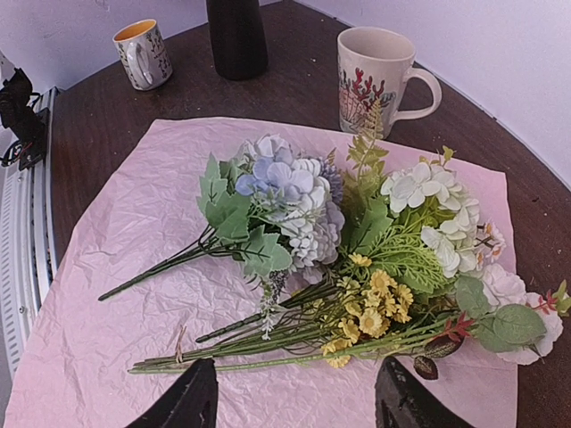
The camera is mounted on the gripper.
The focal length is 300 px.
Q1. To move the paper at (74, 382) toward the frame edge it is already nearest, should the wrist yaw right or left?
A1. Right

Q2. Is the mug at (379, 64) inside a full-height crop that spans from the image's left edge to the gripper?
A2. No

